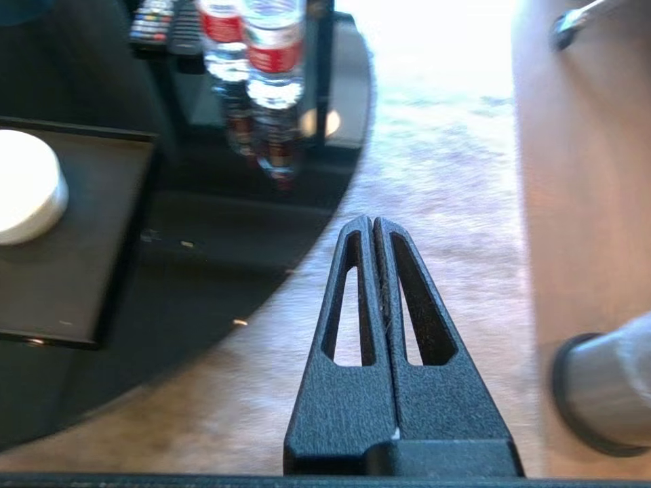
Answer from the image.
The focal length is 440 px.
Question: Give the pixel coordinates of the tray.
Answer: (38,284)

Question: What is the depth value of the point at (197,79) in centimeters?
Answer: 57.3 cm

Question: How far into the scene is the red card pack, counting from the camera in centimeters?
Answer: Can't see any red card pack

